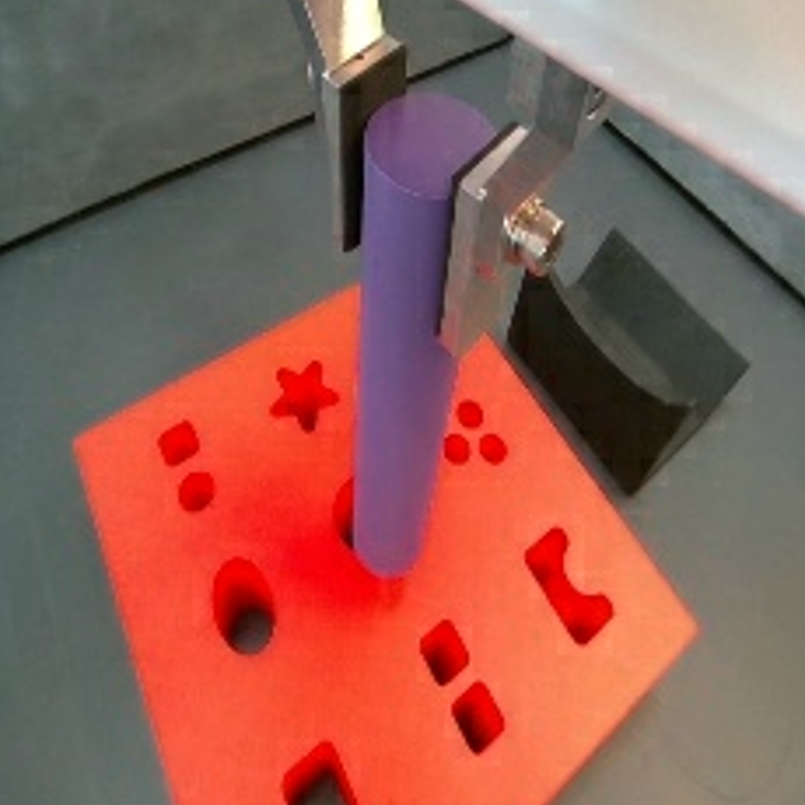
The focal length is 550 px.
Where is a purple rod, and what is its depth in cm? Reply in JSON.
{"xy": [414, 152], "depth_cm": 12.8}
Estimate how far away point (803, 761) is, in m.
0.28
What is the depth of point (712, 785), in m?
0.27
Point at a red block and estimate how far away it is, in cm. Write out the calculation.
Position in the image: (470, 687)
Edge pixels: (147, 712), (587, 474)
Size in pixels = √((587 − 147)² + (712 − 474)²) = 500 px
Actual size ≈ 23.1 cm
Distance = focal length × actual size ÷ size in pixels = 550 × 23.1 ÷ 500 = 25.4 cm
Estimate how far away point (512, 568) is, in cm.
27.0
